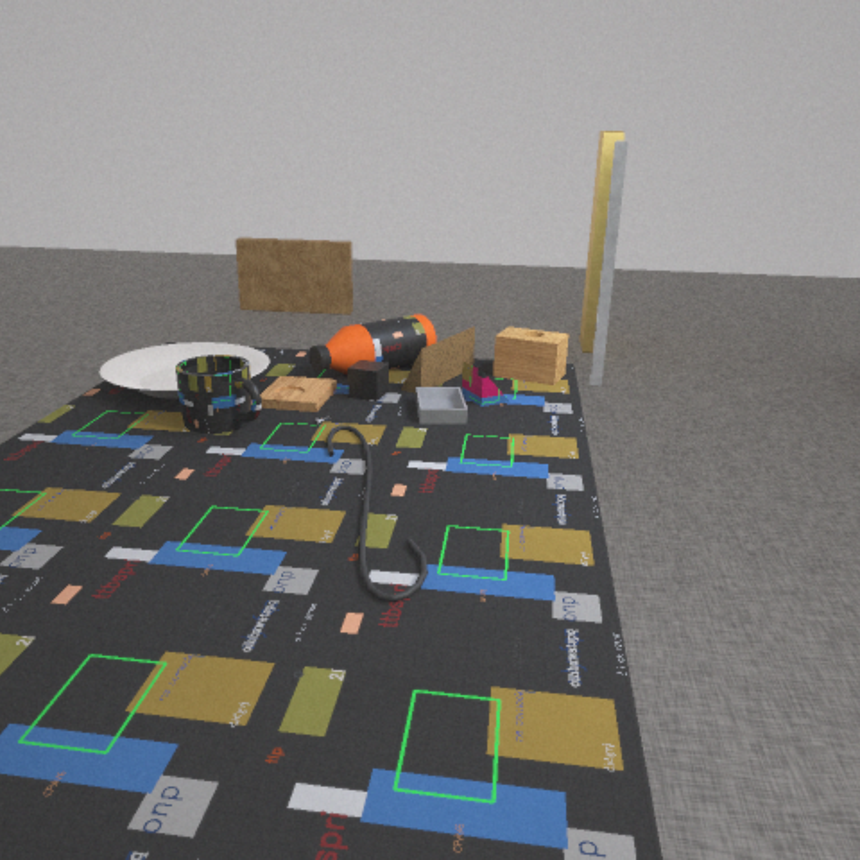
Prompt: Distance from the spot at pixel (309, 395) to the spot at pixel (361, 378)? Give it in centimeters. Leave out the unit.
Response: 6

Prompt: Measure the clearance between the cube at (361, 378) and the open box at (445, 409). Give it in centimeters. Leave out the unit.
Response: 4

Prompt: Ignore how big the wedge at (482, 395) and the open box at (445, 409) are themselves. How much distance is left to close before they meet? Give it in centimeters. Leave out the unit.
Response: 1

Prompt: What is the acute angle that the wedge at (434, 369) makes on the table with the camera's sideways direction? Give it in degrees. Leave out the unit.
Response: 59

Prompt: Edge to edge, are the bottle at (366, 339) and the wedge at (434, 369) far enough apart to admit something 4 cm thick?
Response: no

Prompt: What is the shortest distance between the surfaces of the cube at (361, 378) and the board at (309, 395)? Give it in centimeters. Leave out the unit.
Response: 2

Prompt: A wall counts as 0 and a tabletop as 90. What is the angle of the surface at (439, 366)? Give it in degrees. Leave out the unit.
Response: 0

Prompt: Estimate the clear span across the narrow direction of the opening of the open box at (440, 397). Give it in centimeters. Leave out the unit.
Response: 4

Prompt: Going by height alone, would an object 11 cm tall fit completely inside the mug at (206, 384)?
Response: no

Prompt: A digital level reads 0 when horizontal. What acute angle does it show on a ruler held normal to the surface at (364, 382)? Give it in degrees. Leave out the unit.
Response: 0

